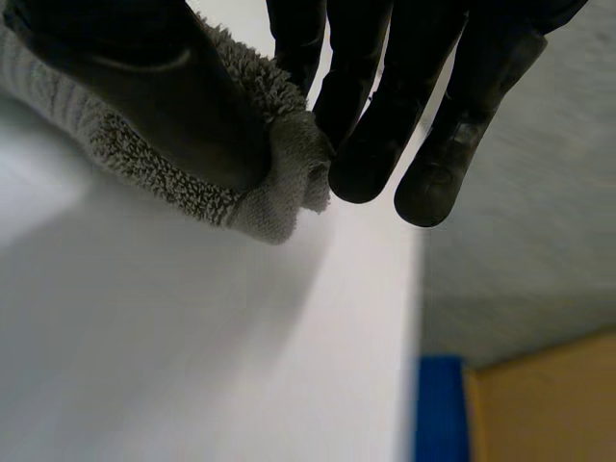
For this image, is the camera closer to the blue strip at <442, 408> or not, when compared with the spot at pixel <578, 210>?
no

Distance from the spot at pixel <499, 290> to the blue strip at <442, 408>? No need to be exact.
29 cm

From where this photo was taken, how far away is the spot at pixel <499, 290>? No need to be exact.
76 cm

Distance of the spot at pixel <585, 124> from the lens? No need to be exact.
56 cm

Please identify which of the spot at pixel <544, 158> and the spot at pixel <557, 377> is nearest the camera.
the spot at pixel <544, 158>

